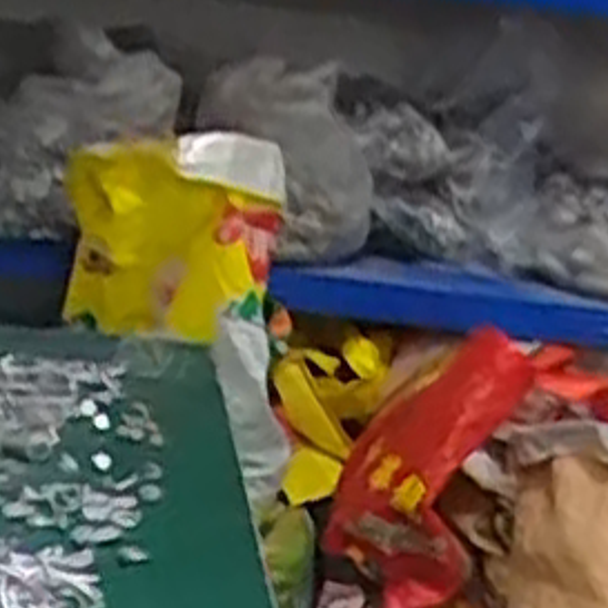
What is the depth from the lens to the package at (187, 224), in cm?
177.8
